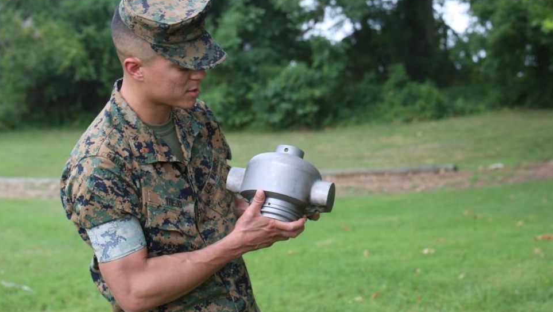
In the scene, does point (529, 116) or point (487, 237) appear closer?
point (487, 237)

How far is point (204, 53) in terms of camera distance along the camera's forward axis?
247 cm

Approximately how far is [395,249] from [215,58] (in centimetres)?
525

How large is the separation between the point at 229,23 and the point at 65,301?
752 inches

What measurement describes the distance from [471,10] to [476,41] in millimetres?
1118

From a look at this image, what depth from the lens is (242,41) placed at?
2571cm

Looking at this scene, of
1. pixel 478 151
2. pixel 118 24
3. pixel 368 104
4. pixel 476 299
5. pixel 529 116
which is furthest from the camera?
pixel 368 104

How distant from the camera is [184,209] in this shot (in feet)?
8.43

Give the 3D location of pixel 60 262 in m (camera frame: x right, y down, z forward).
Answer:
(-2.31, 1.14, 7.61)

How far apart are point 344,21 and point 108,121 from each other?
22098 millimetres

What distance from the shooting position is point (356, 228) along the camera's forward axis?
8913mm

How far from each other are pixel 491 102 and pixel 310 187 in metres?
22.3

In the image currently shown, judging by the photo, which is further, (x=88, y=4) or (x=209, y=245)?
(x=88, y=4)

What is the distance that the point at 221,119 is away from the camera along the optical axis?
24.8 m

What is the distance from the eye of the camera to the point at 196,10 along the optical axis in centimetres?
243

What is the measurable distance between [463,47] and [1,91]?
17505 mm

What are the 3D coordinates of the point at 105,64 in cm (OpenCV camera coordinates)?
(-652, -349, 2704)

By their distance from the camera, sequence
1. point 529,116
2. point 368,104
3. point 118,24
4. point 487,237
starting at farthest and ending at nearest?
point 368,104
point 529,116
point 487,237
point 118,24

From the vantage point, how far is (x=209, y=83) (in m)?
25.5

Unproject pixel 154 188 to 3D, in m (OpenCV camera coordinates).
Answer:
(-0.43, 0.12, 2.50)

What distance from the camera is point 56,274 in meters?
7.05

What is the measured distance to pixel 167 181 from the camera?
255 cm

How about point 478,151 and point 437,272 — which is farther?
point 478,151
